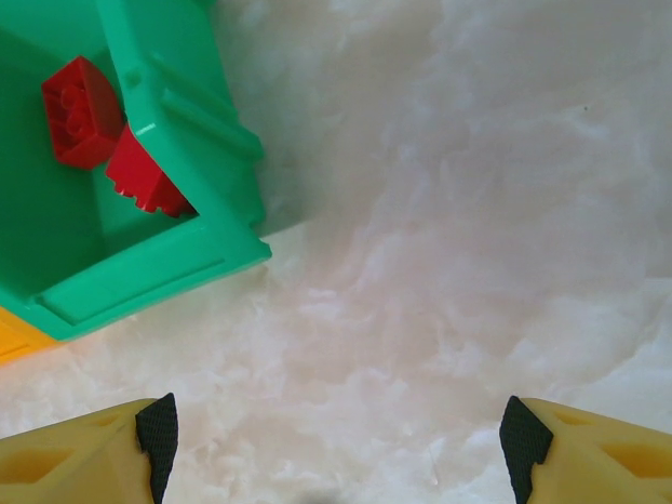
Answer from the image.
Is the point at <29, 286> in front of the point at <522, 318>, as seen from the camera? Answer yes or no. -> no
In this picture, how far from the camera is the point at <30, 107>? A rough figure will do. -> 22cm
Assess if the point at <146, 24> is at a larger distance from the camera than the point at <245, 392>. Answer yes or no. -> no
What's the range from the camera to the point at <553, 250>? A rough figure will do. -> 15cm
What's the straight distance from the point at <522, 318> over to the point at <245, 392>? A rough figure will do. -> 13cm
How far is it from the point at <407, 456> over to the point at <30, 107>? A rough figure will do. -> 25cm
